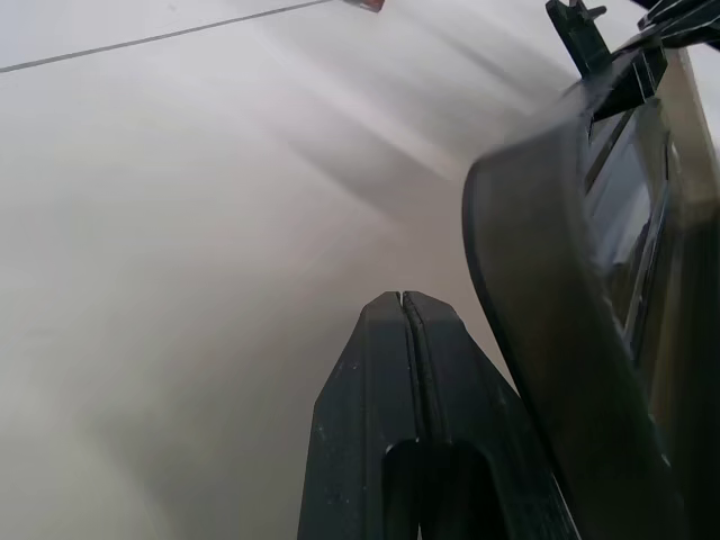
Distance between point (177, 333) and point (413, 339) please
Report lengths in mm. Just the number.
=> 55
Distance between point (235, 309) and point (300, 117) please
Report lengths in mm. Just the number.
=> 86
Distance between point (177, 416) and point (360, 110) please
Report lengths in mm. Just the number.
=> 134
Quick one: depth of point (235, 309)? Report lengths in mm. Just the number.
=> 104
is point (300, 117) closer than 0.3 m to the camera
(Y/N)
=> Y
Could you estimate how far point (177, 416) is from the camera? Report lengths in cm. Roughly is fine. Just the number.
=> 9
